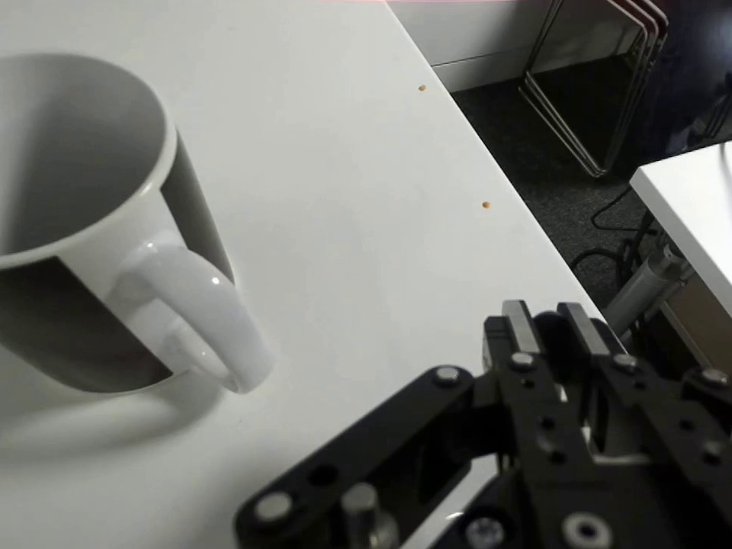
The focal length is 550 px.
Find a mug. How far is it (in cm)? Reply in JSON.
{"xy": [97, 288], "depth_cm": 16.3}
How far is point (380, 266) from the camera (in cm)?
27.6
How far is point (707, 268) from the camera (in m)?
0.52
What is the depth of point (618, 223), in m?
1.50
